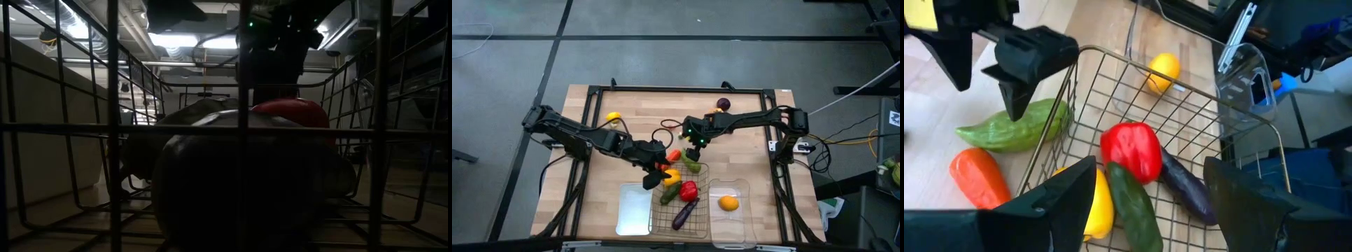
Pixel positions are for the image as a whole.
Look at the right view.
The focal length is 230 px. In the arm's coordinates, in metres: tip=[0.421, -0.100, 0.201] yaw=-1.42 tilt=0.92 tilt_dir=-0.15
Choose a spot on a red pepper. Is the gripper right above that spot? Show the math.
Red pepper: pixel (1131, 148)
Spot straight below the gripper: (1077, 219)
Error right in the image ≈ 0.044 m
Error up in the image ≈ 0.073 m
Image right, in the arm's axes = (cos(yaw), sin(yaw)) = (cos(-1.42), sin(-1.42)) = (0.150, -0.989)
Image up, in the arm's axes = (-sin(yaw), cos(yaw)) = (0.989, 0.150)
Move = error right × image right + error up × image up = 0.044 × (0.150, -0.989) + 0.073 × (0.989, 0.150) = (0.079, -0.033) m
New position = tip + move = (0.421, -0.100) + (0.079, -0.033) = (0.500, -0.133) m
Length of the move = √(0.079² + (-0.033)²) = 0.086 m
Lined up (within 0.02 m)? 0.086 ≥ 0.02, so no
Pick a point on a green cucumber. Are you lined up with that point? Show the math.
Green cucumber: pixel (1135, 209)
Spot straight below the gripper: (1077, 219)
Error right in the image ≈ 0.046 m
Error up in the image ≈ 0.004 m
Image right, in the arm's axes = (cos(yaw), sin(yaw)) = (cos(-1.42), sin(-1.42)) = (0.150, -0.989)
Image up, in the arm's axes = (-sin(yaw), cos(yaw)) = (0.989, 0.150)
Move = error right × image right + error up × image up = 0.046 × (0.150, -0.989) + 0.004 × (0.989, 0.150) = (0.011, -0.045) m
New position = tip + move = (0.421, -0.100) + (0.011, -0.045) = (0.432, -0.145) m
Length of the move = √(0.011² + (-0.045)²) = 0.046 m
Lined up (within 0.02 m)? 0.046 ≥ 0.02, so no
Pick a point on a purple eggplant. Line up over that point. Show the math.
Purple eggplant: pixel (1188, 188)
Spot straight below the gripper: (1077, 219)
Error right in the image ≈ 0.147 m
Error up in the image ≈ 0.046 m
Image right, in the arm's axes = (cos(yaw), sin(yaw)) = (cos(-1.42), sin(-1.42)) = (0.150, -0.989)
Image up, in the arm's axes = (-sin(yaw), cos(yaw)) = (0.989, 0.150)
Move = error right × image right + error up × image up = 0.147 × (0.150, -0.989) + 0.046 × (0.989, 0.150) = (0.068, -0.138) m
New position = tip + move = (0.421, -0.100) + (0.068, -0.138) = (0.489, -0.238) m
Length of the move = √(0.068² + (-0.138)²) = 0.154 m
Lined up already (within 0.02 m)? 0.154 ≥ 0.02, so no
